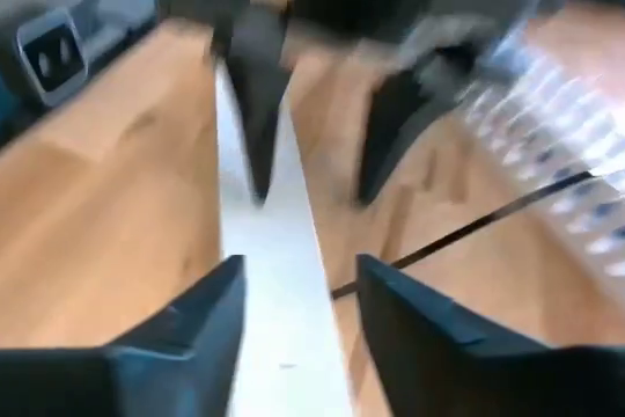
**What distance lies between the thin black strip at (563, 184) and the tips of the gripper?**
Around 198 mm.

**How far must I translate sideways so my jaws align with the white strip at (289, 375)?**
Left by 2 mm.

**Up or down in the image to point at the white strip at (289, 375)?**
Down.

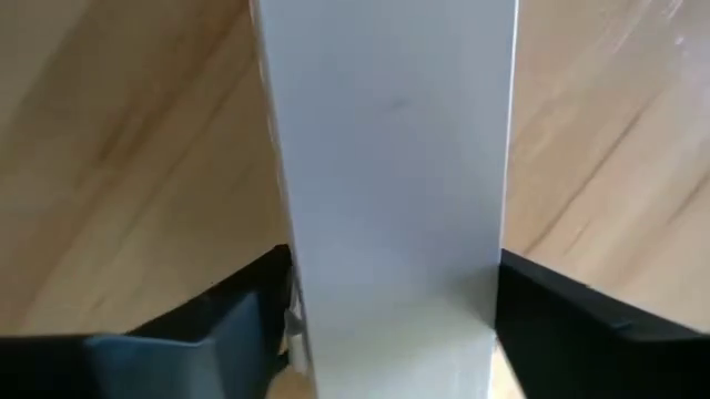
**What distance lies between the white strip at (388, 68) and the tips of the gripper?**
Around 61 mm.

